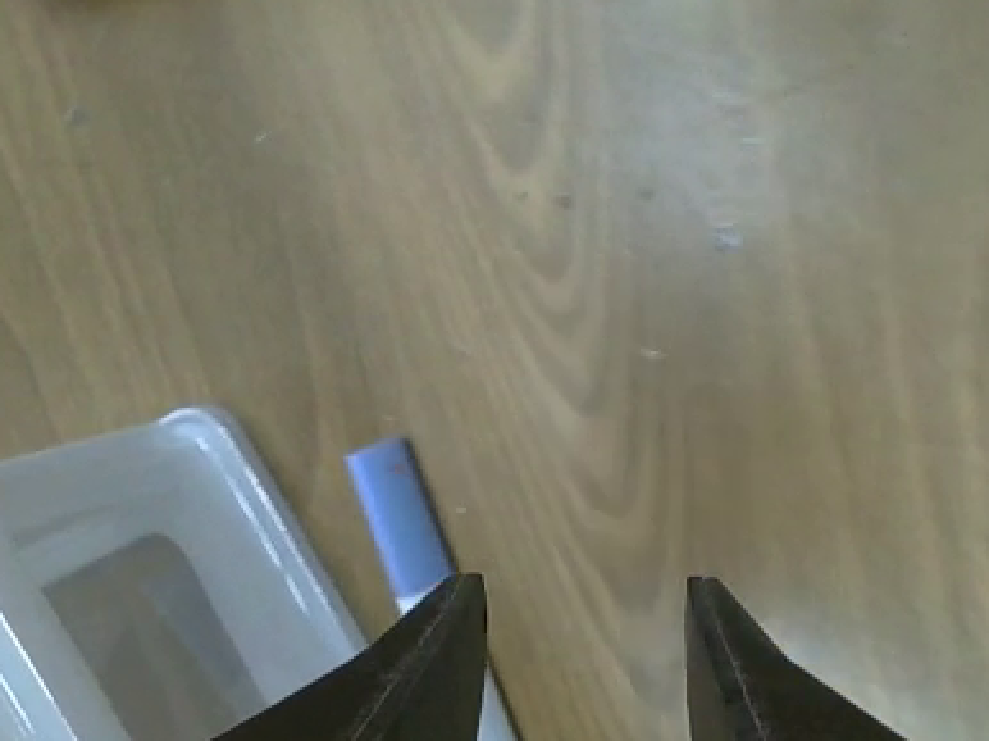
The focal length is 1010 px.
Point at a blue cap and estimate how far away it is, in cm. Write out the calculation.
Location: (383, 470)
Edge pixels: (372, 529), (432, 507)
Apparent size = sqrt((432 - 372)^2 + (529 - 507)^2) = 64 px
Real size: about 1.2 cm
Distance from the camera = focal length * real size / apparent size = 1010 * 1.2 / 64 = 18.9 cm
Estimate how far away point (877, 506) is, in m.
0.181
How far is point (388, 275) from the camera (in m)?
0.197
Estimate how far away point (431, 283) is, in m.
0.195
